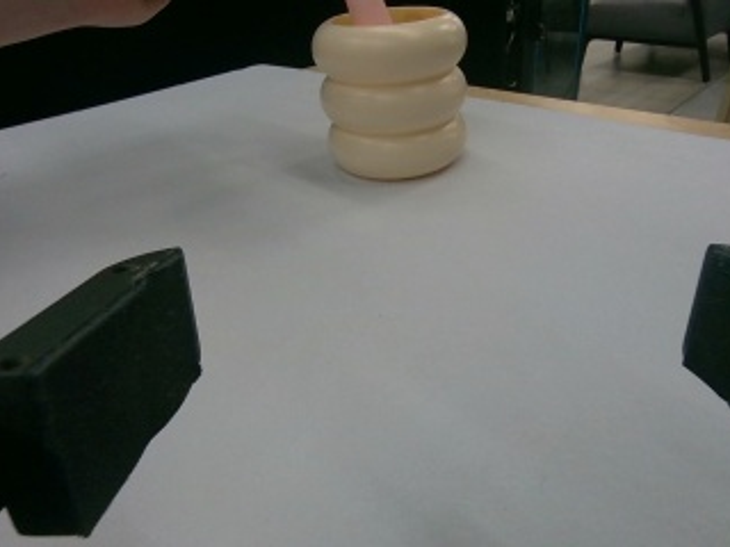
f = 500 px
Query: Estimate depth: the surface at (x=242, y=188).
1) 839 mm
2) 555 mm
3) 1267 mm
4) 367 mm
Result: 4)
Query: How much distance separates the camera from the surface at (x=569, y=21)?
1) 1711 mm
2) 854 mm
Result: 1)
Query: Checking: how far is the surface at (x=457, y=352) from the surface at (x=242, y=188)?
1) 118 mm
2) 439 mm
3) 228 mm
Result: 3)
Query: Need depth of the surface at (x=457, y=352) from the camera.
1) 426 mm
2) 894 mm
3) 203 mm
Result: 3)
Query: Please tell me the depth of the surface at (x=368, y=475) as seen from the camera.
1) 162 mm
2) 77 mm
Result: 1)
